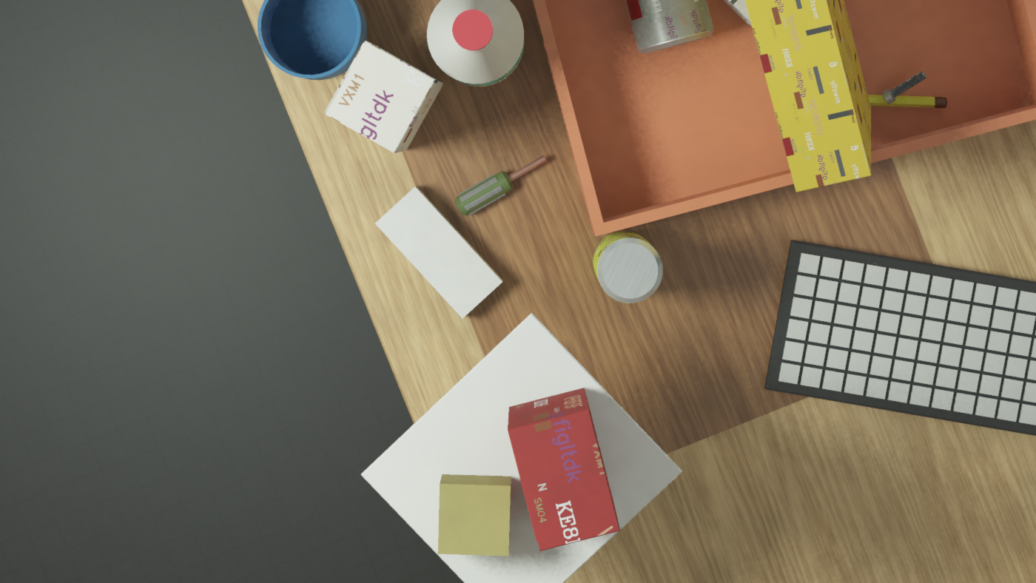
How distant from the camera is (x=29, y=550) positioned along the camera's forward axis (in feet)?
10.531

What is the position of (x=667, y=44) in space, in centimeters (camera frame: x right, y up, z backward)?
(12.4, 20.5, -216.2)

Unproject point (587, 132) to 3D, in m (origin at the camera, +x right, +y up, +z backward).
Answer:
(0.060, 0.136, -2.229)

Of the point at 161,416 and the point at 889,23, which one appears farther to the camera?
the point at 161,416

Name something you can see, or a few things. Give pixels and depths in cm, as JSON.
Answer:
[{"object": "box", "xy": [562, 470], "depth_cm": 191.0}]

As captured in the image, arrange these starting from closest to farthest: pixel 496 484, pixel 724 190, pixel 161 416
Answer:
1. pixel 496 484
2. pixel 724 190
3. pixel 161 416

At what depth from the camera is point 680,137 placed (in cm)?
222.9

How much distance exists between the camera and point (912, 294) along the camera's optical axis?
222.6 centimetres

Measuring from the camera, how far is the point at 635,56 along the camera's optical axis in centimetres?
222.4

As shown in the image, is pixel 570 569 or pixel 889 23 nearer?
pixel 570 569

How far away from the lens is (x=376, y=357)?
10.475ft

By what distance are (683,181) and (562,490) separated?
415mm

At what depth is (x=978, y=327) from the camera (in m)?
2.228

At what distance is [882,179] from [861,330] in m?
0.131

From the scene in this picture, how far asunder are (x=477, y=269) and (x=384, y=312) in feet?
0.306

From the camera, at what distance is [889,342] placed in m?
2.226

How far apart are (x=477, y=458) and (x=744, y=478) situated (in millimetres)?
294

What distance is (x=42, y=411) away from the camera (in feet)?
10.494
